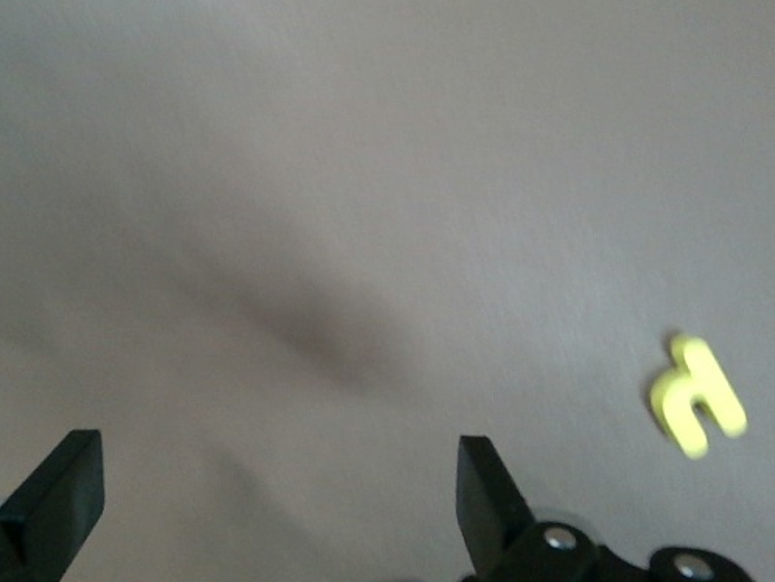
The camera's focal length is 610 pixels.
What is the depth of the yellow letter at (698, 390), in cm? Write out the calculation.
Physical span ≈ 2.5 cm
Edge pixels: (655, 415), (725, 376)
Span in the image = √((725 - 655)² + (415 - 376)²) = 80 px
Distance = focal length · physical span / span in the image = 610 · 2.5 / 80 = 19.1 cm
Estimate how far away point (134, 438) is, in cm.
20.4
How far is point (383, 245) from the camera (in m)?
0.197
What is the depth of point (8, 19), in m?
0.190
